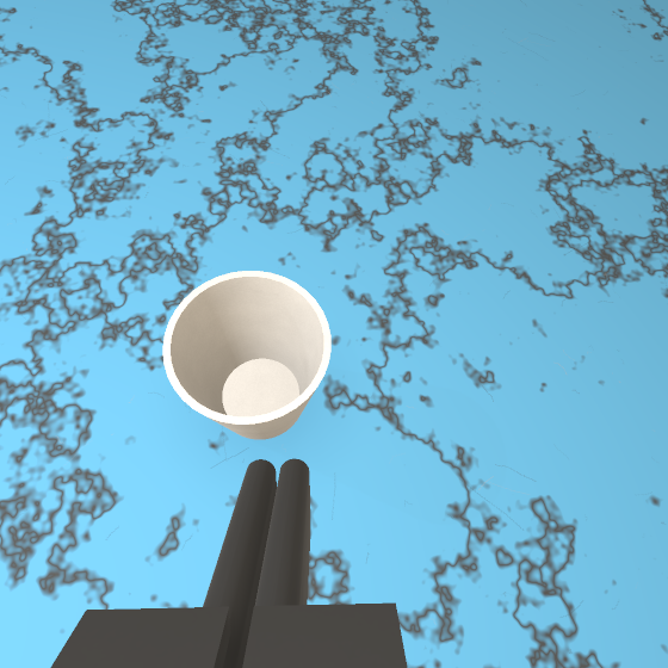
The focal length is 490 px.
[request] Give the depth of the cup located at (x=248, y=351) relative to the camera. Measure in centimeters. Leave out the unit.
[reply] 26.6
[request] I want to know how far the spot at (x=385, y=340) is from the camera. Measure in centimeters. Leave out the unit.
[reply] 29.0
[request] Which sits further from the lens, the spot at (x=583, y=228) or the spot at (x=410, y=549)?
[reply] spot at (x=583, y=228)
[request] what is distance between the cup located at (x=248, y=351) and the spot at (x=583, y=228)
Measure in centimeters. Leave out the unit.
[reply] 23.9
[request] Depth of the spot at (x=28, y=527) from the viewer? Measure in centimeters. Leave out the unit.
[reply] 23.8
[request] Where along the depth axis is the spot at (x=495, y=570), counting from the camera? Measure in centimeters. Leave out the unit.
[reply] 24.3
